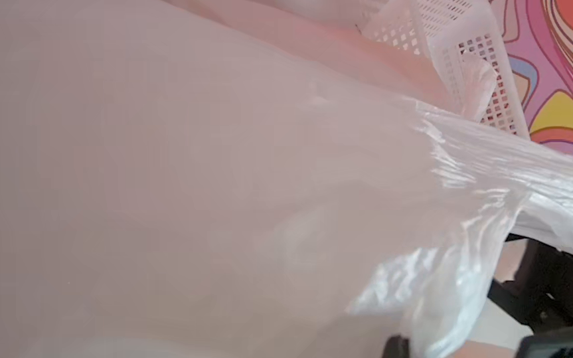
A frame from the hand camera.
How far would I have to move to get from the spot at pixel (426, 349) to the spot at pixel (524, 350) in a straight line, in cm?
8.0
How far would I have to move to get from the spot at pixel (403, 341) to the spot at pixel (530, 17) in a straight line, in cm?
79.1
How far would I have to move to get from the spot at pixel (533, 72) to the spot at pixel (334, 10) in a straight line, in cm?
42.5
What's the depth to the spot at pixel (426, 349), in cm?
10.0
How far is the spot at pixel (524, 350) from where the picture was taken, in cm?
15.4
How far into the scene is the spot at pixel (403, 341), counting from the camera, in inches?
3.6
